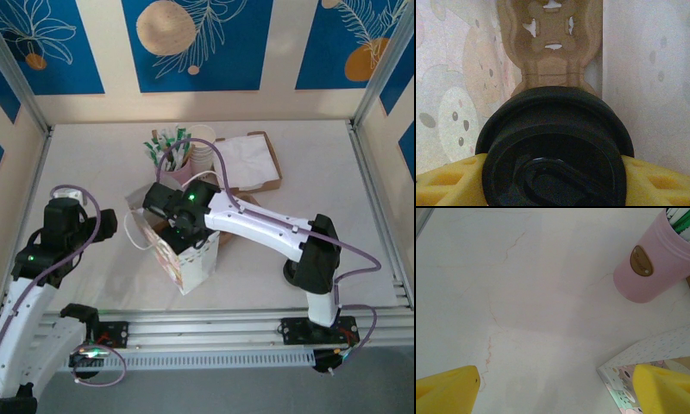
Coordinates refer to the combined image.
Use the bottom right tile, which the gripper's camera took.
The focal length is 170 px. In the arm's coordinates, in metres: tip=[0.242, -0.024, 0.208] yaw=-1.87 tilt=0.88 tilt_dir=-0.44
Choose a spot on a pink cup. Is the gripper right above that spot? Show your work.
Pink cup: pixel (649, 268)
Where the gripper would land: (536, 381)
Gap right in the picture ≈ 0.172 m
Gap up in the picture ≈ 0.166 m
Picture right, in the arm's axes = (cos(yaw), sin(yaw)) = (cos(-1.87), sin(-1.87)) = (-0.295, -0.956)
Picture up, in the arm's axes = (-sin(yaw), cos(yaw)) = (0.956, -0.295)
Move = gap right · picture right + gap up · picture up = 0.172 · (-0.295, -0.956) + 0.166 · (0.956, -0.295) = (0.108, -0.213) m
Target = tip + move = (0.242, -0.024) + (0.108, -0.213) = (0.350, -0.237) m
Distance to move = √(0.108² + (-0.213)²) = 0.239 m
Lined up (within 0.02 m)? 0.239 ≥ 0.02, so no
